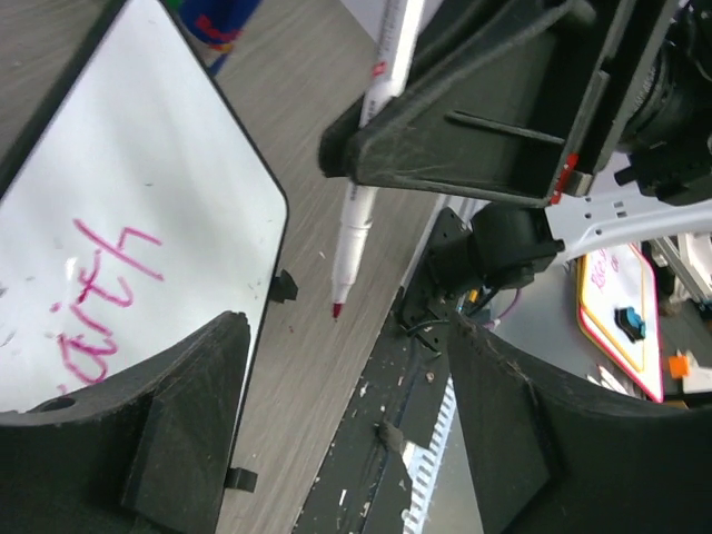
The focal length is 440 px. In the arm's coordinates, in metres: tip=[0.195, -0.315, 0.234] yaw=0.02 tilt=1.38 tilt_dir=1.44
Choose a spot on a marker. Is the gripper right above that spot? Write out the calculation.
Marker: at (402, 21)
Where the gripper would land: (166, 404)
Offset right in the picture ≈ -0.028 m (as if seen from straight overhead; perspective puts the point's pixel right of the landing spot)
Offset up in the picture ≈ 0.061 m
Picture right, in the arm's axes = (cos(yaw), sin(yaw)) = (cos(0.02), sin(0.02)) = (1.000, 0.020)
Picture up, in the arm's axes = (-sin(yaw), cos(yaw)) = (-0.020, 1.000)
Move = offset right × picture right + offset up × picture up = -0.028 × (1.000, 0.020) + 0.061 × (-0.020, 1.000) = (-0.029, 0.060) m
Target = tip + move = (0.195, -0.315) + (-0.029, 0.060) = (0.166, -0.255) m
Distance to move = √((-0.029)² + 0.060²) = 0.067 m
Lined up (within 0.02 m)? 0.067 ≥ 0.02, so no
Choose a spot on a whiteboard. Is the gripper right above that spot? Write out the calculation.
Whiteboard: at (145, 206)
Where the gripper would land: (166, 404)
Offset right in the picture ≈ -0.056 m
Offset up in the picture ≈ 0.084 m
Picture right, in the arm's axes = (cos(yaw), sin(yaw)) = (cos(0.02), sin(0.02)) = (1.000, 0.020)
Picture up, in the arm's axes = (-sin(yaw), cos(yaw)) = (-0.020, 1.000)
Move = offset right × picture right + offset up × picture up = -0.056 × (1.000, 0.020) + 0.084 × (-0.020, 1.000) = (-0.058, 0.083) m
Target = tip + move = (0.195, -0.315) + (-0.058, 0.083) = (0.137, -0.232) m
Distance to move = √((-0.058)² + 0.083²) = 0.101 m
Lined up (within 0.02 m)? 0.101 ≥ 0.02, so no
